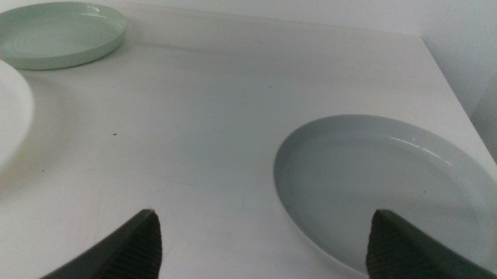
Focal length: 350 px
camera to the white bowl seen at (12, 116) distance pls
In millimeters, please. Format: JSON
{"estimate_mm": 348}
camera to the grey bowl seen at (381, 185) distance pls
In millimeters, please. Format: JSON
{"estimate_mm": 305}
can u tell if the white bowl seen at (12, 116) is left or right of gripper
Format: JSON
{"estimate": "left"}
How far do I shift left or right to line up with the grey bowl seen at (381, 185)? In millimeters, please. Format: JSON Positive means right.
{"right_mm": 107}
